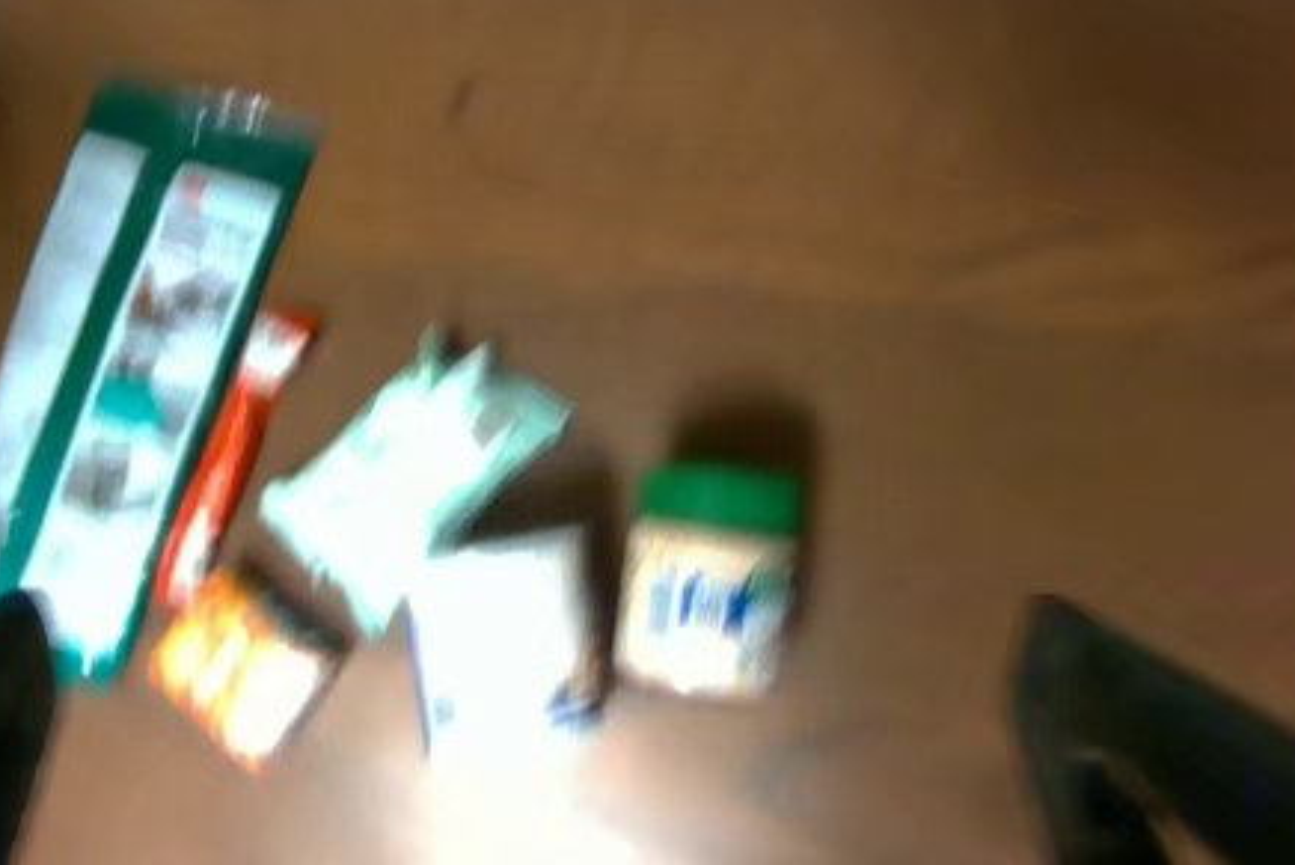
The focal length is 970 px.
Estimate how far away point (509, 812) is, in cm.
43.4
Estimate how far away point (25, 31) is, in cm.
56.7
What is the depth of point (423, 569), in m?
0.394
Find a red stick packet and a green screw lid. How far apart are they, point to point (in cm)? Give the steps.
Red stick packet: at (283, 331), depth ~ 48.7 cm
Green screw lid: at (720, 494), depth ~ 37.1 cm
Difference across the image ~ 20.6 cm
Depth difference = 48.7 - 37.1 = 11.6 cm
Total distance = sqrt(difference across the image**2 + depth difference**2) = sqrt(20.6**2 + 11.6**2) = 23.6 cm
